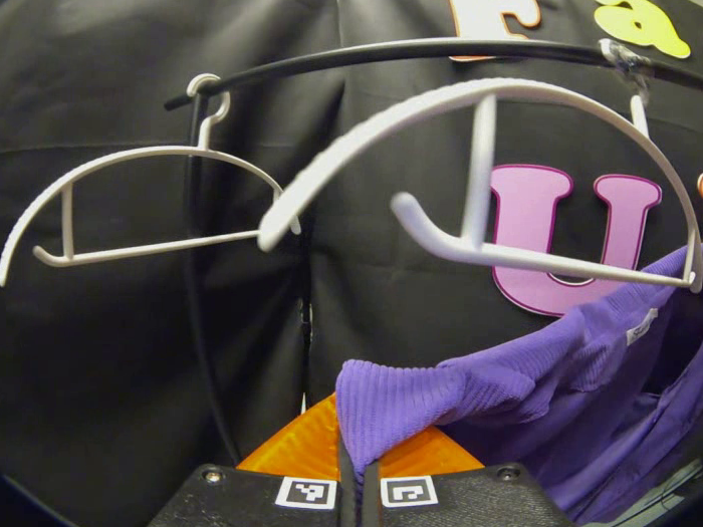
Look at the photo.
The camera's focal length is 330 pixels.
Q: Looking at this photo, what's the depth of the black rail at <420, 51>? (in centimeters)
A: 18.2 centimeters, roughly.
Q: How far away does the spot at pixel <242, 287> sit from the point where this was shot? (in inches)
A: I'd estimate 20.2 inches.
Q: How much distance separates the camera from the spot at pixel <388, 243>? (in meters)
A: The spot at pixel <388, 243> sits about 0.596 meters away.
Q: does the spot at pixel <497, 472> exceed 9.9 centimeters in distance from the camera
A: No.
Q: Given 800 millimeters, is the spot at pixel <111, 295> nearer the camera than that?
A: Yes.
